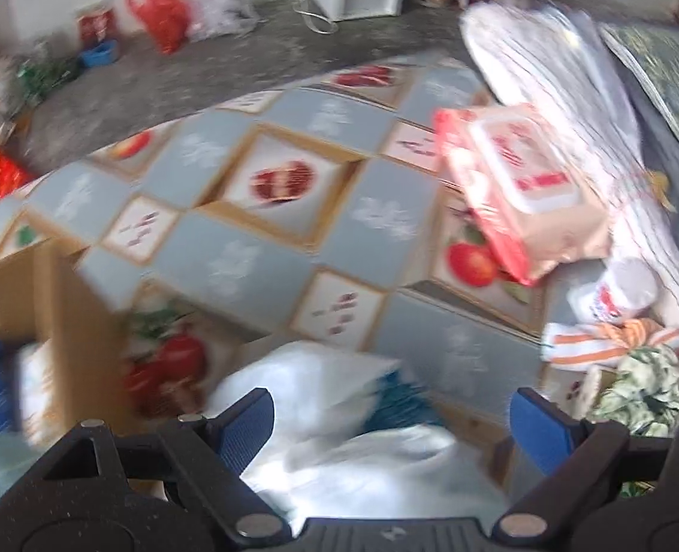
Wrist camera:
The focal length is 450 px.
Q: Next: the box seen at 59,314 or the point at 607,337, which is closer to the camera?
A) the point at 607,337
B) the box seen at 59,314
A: B
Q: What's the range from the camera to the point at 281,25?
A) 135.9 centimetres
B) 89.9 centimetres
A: A
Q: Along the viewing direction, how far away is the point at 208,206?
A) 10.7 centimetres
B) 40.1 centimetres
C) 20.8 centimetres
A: B
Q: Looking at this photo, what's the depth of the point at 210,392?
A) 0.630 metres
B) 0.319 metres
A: B
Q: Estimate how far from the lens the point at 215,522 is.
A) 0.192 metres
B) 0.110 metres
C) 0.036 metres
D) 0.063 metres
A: D
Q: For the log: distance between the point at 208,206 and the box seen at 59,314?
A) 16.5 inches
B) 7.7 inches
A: B
